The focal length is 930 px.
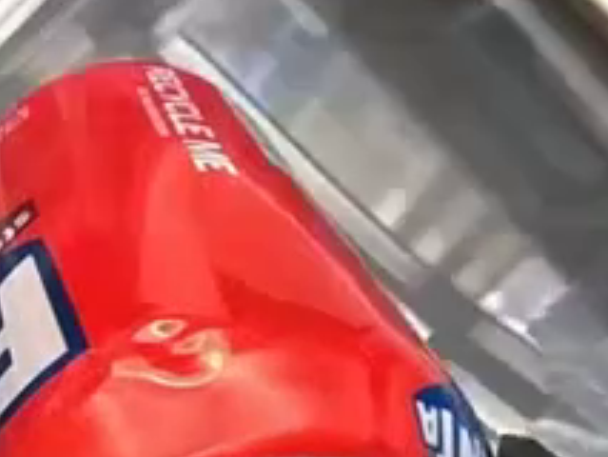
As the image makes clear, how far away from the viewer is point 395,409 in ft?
0.318

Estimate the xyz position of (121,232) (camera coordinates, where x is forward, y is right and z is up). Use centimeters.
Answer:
(11.6, -2.3, 0.0)

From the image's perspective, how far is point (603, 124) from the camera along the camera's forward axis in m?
0.356

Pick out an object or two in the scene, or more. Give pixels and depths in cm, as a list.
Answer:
- red can (169, 278): 10.7 cm

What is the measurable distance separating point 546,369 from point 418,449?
10.40 inches

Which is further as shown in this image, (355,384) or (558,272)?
(558,272)

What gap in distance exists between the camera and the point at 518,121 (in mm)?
352

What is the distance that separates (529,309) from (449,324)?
2.8 cm

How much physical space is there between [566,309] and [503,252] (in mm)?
30

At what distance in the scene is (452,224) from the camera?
1.133ft

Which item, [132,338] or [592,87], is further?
[592,87]

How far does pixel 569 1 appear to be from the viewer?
0.346m

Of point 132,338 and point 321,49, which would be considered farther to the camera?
point 321,49

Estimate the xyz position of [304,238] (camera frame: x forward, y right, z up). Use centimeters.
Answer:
(12.0, 0.0, -0.1)

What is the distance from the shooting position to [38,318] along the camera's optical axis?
10.7 cm

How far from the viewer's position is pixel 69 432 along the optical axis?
9.2 centimetres

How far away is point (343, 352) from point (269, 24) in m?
0.253

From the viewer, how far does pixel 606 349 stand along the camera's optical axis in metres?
0.352
